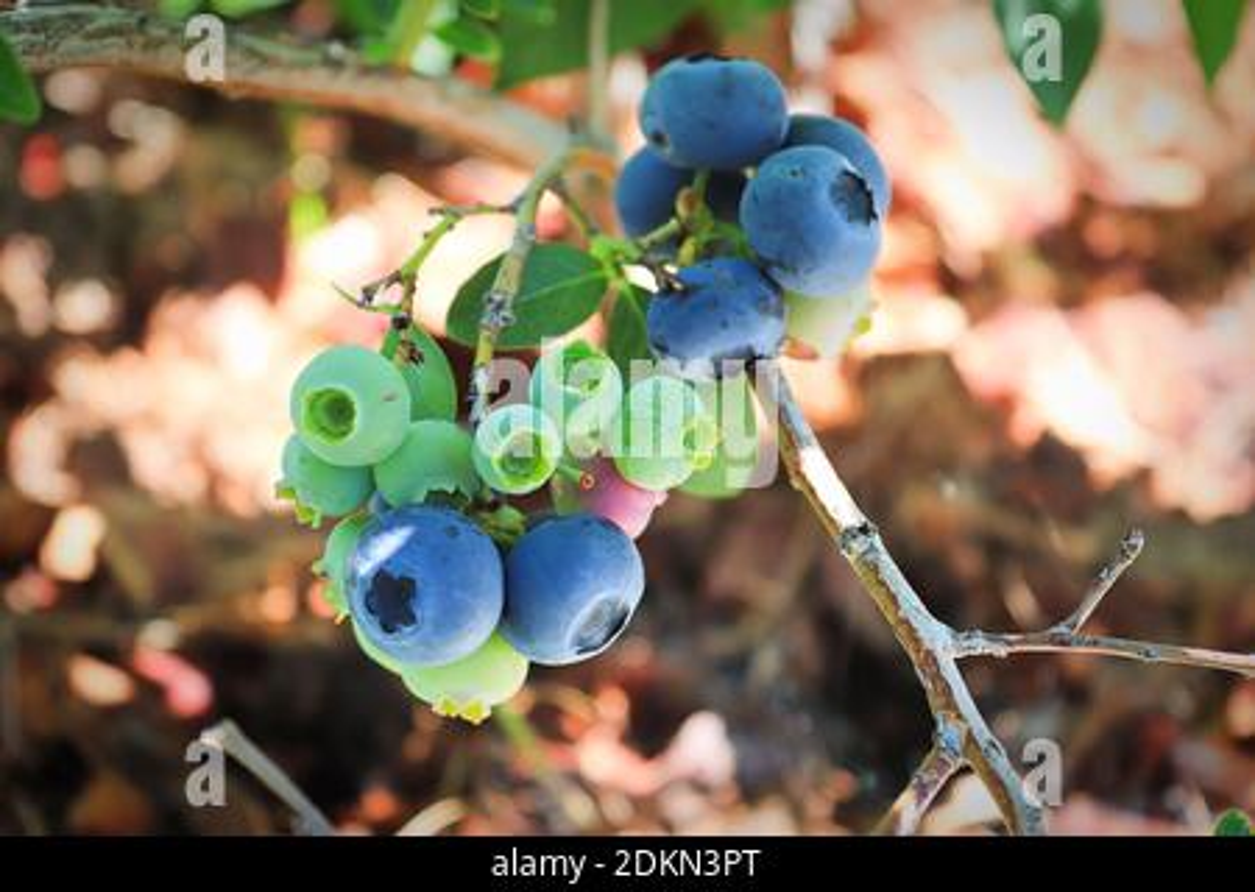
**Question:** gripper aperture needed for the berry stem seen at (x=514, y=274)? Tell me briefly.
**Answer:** Best guess: 0.1 inches.

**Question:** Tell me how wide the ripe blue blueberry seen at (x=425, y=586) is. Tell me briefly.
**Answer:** roughly 0.6 inches

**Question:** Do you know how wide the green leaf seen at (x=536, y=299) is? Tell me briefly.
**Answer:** The green leaf seen at (x=536, y=299): about 0.3 inches.

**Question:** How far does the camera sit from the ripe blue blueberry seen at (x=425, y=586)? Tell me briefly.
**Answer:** About 7.5 inches from the camera.

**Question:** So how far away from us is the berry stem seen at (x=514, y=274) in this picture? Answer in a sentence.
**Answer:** The berry stem seen at (x=514, y=274) sits about 8.6 inches away.

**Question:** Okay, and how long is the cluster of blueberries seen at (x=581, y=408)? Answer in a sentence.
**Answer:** I'd guess 2.6 inches.

